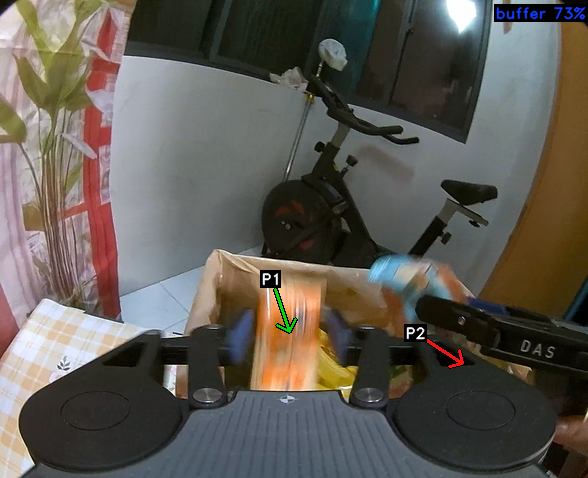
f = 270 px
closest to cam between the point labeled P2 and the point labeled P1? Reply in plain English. That's the point labeled P2.
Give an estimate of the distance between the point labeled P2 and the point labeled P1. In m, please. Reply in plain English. I'd say 0.088 m.
